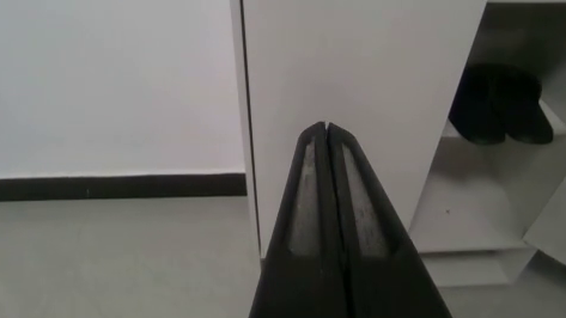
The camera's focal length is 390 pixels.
Input: Please determine whether point column 86, row 234 is closer to the camera than point column 375, row 57. Reply YES or NO.
Output: NO
Input: Can you tell me which is farther away, point column 164, row 153 or point column 564, row 254?
Output: Point column 164, row 153
Input: Estimate how far point column 56, row 252 lies from point column 375, row 57 in the physical scene.
Output: Approx. 33.1 inches
Input: For this image, determine the depth of point column 56, row 252.
Output: Approx. 36.0 inches
Input: camera to point column 74, row 257 distance pls
Output: Approx. 35.7 inches
Input: From the camera, how far is point column 145, row 56?
Output: Approx. 30.4 inches
